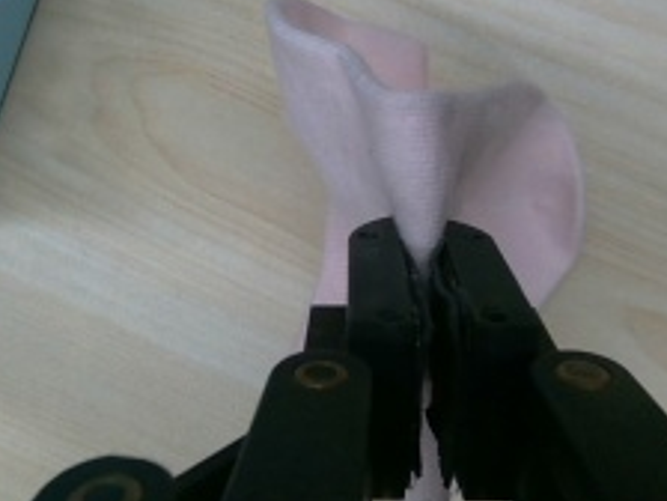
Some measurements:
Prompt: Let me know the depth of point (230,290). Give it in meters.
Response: 0.198

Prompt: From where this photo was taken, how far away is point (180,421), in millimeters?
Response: 205

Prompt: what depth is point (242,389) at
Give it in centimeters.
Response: 20.1

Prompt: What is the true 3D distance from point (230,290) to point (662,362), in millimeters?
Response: 129

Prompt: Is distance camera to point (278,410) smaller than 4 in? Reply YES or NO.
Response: YES.

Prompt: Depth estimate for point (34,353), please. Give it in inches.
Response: 8.2

